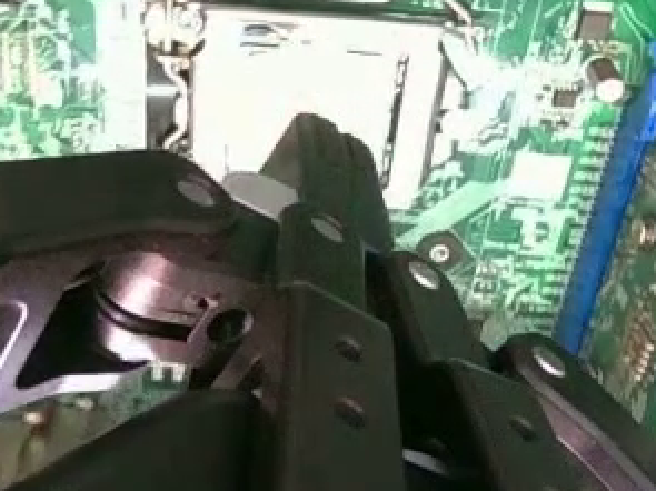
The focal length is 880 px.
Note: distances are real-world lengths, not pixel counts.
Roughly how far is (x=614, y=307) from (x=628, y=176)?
3.1cm

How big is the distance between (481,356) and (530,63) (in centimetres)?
10.2

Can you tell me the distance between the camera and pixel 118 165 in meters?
0.11

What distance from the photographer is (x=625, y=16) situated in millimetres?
193

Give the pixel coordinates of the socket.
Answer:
(314, 78)

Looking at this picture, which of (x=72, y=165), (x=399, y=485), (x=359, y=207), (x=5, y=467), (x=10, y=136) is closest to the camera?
(x=399, y=485)

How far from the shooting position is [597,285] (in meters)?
0.22

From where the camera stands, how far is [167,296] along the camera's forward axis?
0.355ft

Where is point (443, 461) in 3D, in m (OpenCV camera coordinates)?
(0.012, 0.023, 0.096)

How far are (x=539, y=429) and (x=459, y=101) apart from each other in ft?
0.38

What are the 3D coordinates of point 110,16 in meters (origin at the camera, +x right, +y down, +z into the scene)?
(-0.048, -0.051, 0.190)

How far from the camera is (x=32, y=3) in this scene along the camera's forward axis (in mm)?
188

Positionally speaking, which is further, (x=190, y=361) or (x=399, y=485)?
(x=190, y=361)

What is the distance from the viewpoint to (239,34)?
0.617 ft

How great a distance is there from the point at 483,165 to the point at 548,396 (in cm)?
10.6

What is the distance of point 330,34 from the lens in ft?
0.62

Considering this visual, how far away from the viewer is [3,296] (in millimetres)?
86

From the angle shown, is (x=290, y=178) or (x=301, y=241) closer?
(x=301, y=241)
